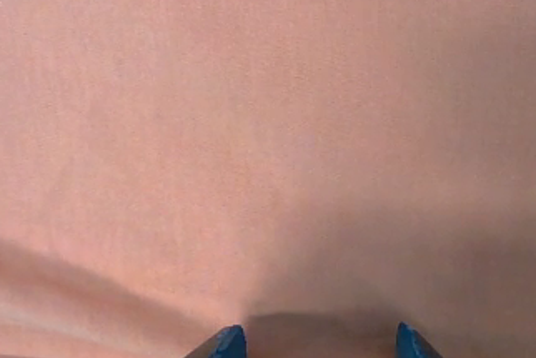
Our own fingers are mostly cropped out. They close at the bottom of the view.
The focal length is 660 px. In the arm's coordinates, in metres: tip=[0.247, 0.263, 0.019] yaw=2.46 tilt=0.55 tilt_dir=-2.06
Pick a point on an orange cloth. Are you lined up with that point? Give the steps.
Orange cloth: at (533, 117)
Spot straight below the gripper: (322, 332)
Offset right in the picture ≈ 0.044 m
Offset up in the picture ≈ 0.050 m
Picture right, in the arm's axes = (cos(yaw), sin(yaw)) = (cos(2.46), sin(2.46)) = (-0.777, 0.630)
Picture up, in the arm's axes = (-sin(yaw), cos(yaw)) = (-0.630, -0.777)
Move = offset right * picture right + offset up * picture up = 0.044 * (-0.777, 0.630) + 0.050 * (-0.630, -0.777) = (-0.066, -0.011) m
Goal = tip + move = (0.247, 0.263) + (-0.066, -0.011) = (0.181, 0.252) m
Distance to move = sqrt((-0.066)^2 + (-0.011)^2) = 0.067 m
Lined up (within 0.02 m)? 0.067 >= 0.02, so no
